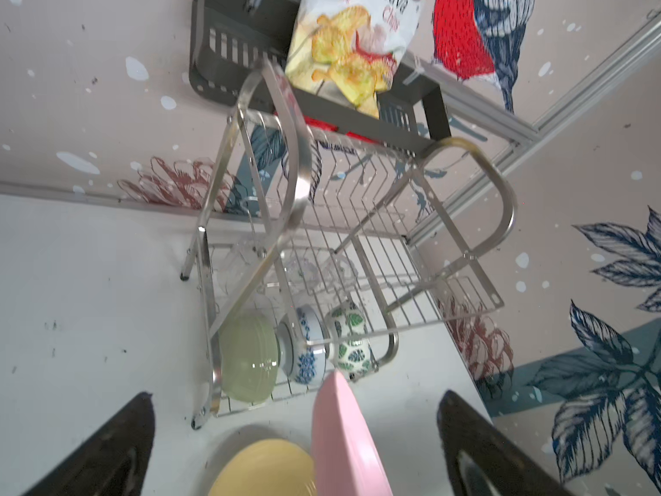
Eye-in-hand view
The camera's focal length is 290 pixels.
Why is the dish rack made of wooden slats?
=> It isn't wooden; the rack is made of shiny silver metal wire and bars.
Estimate how far the pale green bowl near column 249, row 361 sits to the left or right of the gripper tips. In cm, please. Tell me briefly.
=> Probably 5.4 cm left.
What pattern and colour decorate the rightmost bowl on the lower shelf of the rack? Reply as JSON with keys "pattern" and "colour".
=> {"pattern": "leaves", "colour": "green"}
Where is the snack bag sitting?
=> In the dark grey basket above the rack
